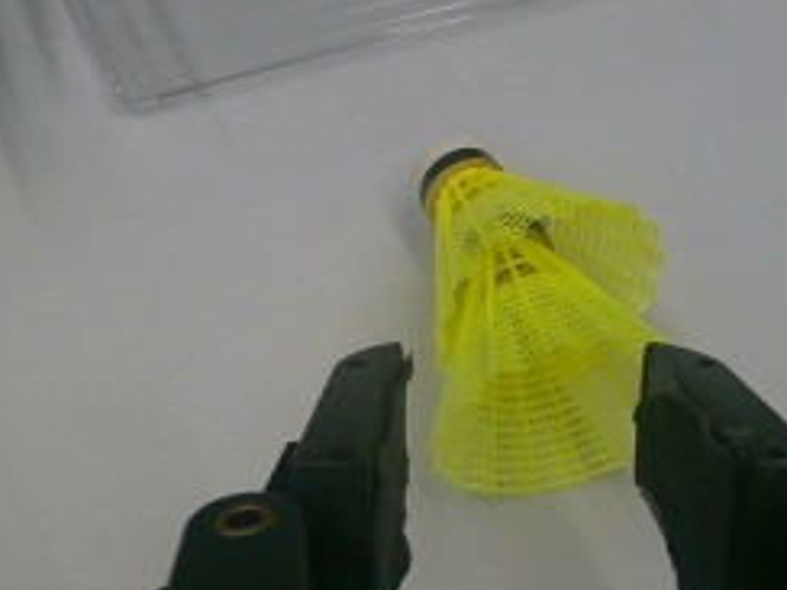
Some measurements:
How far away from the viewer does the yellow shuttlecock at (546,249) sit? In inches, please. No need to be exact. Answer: 7 inches
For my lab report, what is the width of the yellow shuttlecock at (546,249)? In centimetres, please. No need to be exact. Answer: 5 centimetres
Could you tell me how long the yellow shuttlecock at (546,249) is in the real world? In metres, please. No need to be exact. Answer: 0.08 metres
